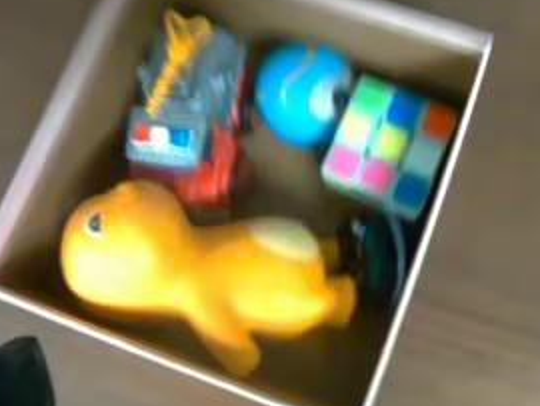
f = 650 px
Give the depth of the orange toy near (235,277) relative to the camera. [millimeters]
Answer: 307 millimeters
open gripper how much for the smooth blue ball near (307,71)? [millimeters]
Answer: 45 millimeters
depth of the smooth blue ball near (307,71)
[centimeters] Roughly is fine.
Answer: 35 centimeters
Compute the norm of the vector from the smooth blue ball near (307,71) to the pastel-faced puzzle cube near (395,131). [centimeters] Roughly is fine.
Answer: 6 centimeters
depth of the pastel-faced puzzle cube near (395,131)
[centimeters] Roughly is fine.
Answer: 34 centimeters
